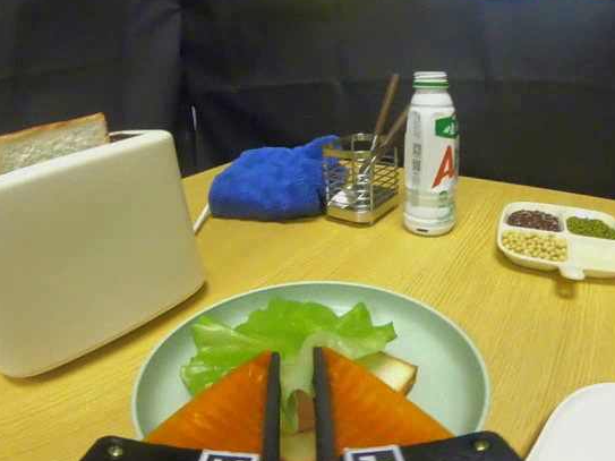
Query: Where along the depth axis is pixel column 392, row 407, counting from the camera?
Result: 9.8 centimeters.
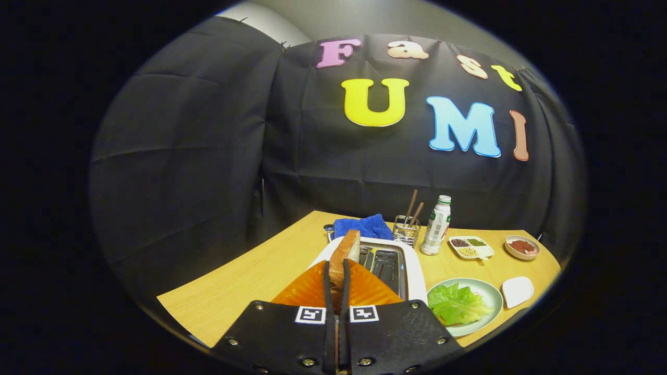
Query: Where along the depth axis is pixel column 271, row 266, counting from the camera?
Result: 36.5 centimeters.
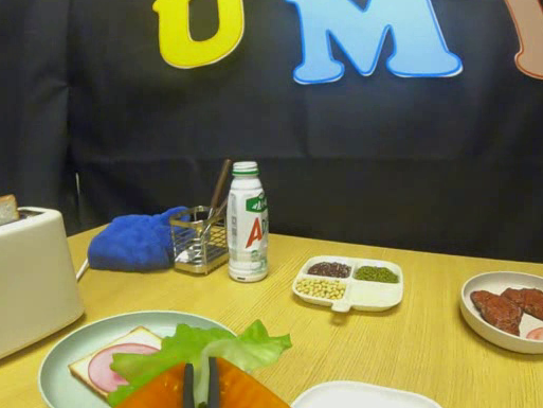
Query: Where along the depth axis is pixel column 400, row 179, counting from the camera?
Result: 66.0 centimeters.
